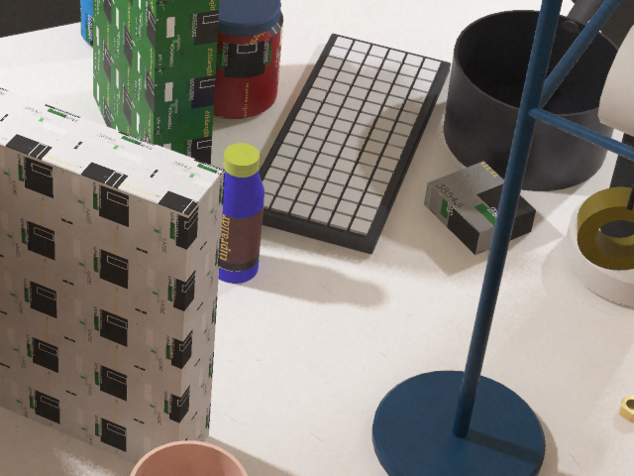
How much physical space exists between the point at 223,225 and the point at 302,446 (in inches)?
8.37

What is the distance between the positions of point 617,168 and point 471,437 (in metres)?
0.289

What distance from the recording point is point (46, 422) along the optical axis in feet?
4.432

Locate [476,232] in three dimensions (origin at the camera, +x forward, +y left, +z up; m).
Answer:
(1.530, -0.146, 0.005)

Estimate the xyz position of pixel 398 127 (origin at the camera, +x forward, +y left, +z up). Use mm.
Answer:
(1649, -80, 109)

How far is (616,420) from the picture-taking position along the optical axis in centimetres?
141.0

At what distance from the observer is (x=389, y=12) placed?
182.2cm

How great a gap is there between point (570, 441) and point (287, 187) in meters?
0.367

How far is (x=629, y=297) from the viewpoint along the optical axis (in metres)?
1.501

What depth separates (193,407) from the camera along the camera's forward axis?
1295 millimetres

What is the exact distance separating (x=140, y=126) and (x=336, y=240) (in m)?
0.206

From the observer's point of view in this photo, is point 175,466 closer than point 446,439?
Yes

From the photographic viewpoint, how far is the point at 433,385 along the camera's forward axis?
1.404 meters

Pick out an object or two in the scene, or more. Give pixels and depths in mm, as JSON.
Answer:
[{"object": "keyboard", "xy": [350, 142], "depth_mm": 1626}, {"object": "bottle", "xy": [241, 214], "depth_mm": 1437}]

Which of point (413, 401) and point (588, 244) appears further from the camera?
point (413, 401)

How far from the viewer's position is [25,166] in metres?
1.173

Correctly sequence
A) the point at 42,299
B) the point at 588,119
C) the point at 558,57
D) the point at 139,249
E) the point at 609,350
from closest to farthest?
1. the point at 139,249
2. the point at 42,299
3. the point at 609,350
4. the point at 588,119
5. the point at 558,57

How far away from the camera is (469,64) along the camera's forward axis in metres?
1.688
